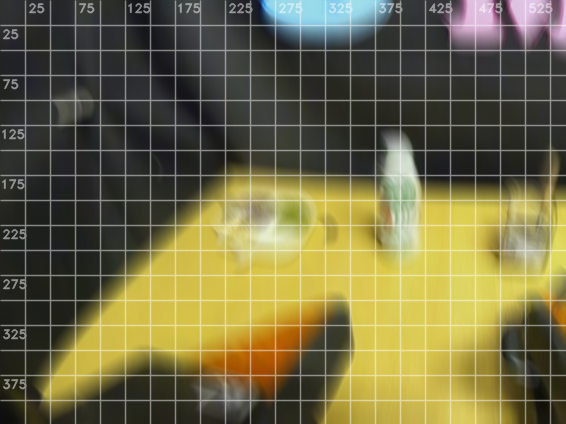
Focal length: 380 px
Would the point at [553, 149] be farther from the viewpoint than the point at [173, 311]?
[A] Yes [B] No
A
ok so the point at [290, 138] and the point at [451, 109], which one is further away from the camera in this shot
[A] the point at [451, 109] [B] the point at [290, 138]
B
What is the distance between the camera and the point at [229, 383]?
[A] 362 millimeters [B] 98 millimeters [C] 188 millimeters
B
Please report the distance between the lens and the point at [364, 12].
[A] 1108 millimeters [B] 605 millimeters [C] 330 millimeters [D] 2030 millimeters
B
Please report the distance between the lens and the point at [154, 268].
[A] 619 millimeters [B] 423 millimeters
A
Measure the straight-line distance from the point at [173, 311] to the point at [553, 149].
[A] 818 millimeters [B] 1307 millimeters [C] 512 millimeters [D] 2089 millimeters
A
